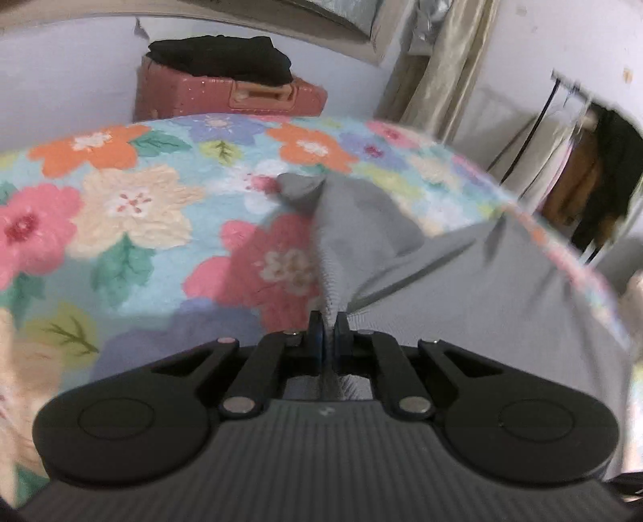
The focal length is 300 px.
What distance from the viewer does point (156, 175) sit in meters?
0.30

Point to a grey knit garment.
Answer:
(462, 289)

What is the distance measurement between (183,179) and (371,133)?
52.2 cm

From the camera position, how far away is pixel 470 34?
993 millimetres

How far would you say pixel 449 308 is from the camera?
0.27 m

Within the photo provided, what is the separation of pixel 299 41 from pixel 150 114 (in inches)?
25.13

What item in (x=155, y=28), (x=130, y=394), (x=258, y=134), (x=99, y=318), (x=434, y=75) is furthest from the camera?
(x=434, y=75)

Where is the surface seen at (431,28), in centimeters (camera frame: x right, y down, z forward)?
(50.5, -104.8, 105.3)

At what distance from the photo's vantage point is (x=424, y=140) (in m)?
0.86

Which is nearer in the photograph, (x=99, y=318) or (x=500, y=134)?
(x=99, y=318)

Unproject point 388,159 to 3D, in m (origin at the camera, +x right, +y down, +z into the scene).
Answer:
(0.134, -0.190, 0.590)

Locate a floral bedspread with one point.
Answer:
[133, 225]

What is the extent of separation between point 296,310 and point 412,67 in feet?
4.98

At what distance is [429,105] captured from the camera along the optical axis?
119.5cm

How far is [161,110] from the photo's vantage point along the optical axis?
529 mm

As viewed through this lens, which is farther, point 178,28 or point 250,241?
point 178,28

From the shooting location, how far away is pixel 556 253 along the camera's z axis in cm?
58.6

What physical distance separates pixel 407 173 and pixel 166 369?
56.8 centimetres

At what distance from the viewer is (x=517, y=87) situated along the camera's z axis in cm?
116.5

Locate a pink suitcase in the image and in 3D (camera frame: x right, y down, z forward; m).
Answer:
(225, 96), at (-0.208, -0.328, 0.553)
